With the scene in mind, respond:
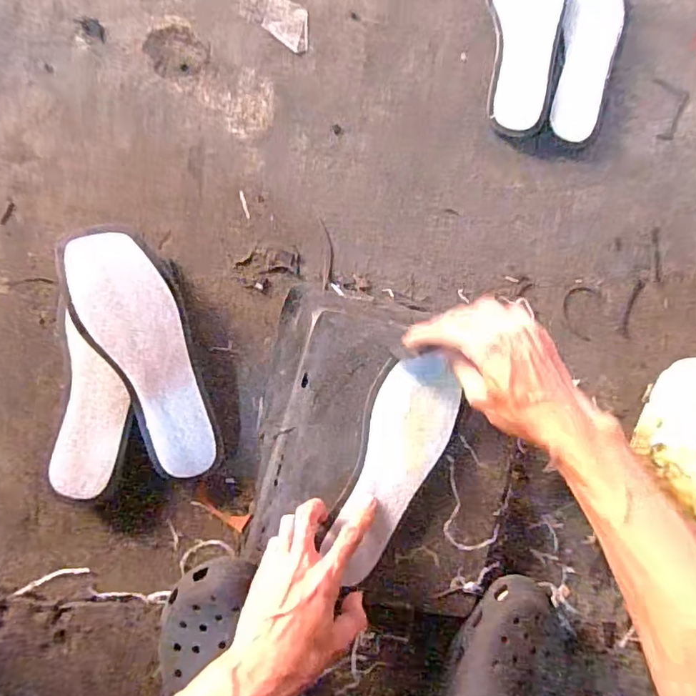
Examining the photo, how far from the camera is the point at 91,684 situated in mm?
491

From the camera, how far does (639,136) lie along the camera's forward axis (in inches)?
25.51

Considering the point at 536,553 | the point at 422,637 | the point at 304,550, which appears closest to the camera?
the point at 304,550

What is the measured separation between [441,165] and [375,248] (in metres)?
0.13

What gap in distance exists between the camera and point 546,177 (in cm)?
63.3

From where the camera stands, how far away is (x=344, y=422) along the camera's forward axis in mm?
531

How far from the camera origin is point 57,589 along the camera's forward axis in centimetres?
50.6

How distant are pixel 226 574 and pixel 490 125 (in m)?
0.57

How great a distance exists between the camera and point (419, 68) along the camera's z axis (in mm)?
636

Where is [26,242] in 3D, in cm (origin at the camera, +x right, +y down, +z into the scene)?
(-33.6, -10.9, 56.6)

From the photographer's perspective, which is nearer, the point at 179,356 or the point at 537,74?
the point at 179,356

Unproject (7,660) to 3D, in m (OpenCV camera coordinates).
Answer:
(-0.315, 0.290, 0.479)

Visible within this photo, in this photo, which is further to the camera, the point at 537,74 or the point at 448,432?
the point at 537,74

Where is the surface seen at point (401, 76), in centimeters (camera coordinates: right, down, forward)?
(6.4, -31.7, 63.4)

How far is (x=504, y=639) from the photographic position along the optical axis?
0.49 meters

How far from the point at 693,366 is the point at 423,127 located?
0.40m

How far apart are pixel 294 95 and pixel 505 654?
63.1 cm

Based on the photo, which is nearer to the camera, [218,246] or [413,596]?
[413,596]

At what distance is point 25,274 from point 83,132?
0.17m

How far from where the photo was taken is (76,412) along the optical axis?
1.651ft

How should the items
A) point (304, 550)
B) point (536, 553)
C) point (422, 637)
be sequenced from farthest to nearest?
point (536, 553)
point (422, 637)
point (304, 550)

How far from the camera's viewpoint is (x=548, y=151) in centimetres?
63.6

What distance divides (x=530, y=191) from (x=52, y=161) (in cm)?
53.5
